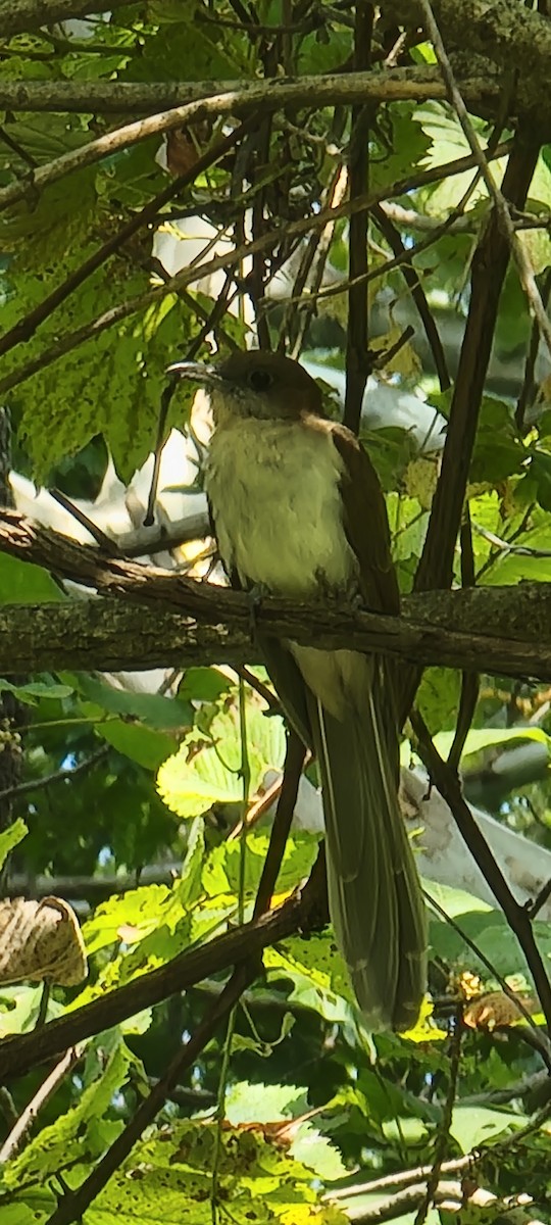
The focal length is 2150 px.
### What's the z-distance of the black-billed cuckoo from the camera?
A. 85.7 cm
B. 127.6 cm
A

### What's the z-distance of pixel x=343, y=445 from the camera?
A. 40.8 cm
B. 79.7 cm
B

### What's the z-distance of pixel x=142, y=366 from the camera?
A. 40.4 cm
B. 149.0 cm
C. 77.6 cm
C

### What's the z-distance of pixel x=80, y=623 from the camera?
A. 45.9 cm
B. 65.3 cm
B

